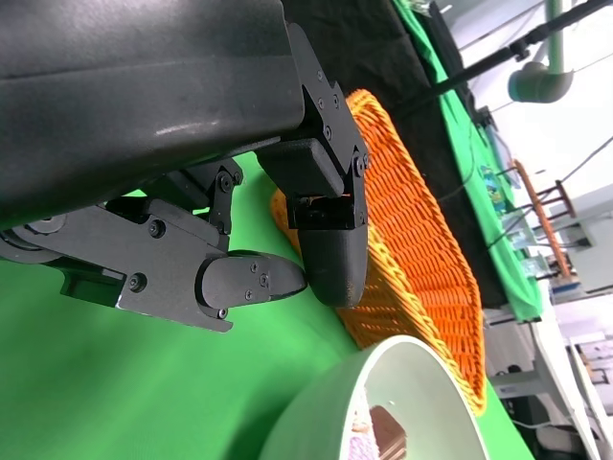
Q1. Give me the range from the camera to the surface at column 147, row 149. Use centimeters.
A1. approx. 6.7 centimeters

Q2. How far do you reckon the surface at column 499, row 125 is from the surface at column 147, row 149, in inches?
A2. approx. 80.4 inches

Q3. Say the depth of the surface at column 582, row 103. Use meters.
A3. approx. 1.683 meters

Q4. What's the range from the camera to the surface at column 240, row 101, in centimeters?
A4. approx. 8.2 centimeters

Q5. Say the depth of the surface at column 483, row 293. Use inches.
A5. approx. 39.2 inches

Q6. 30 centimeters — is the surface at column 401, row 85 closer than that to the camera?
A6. no

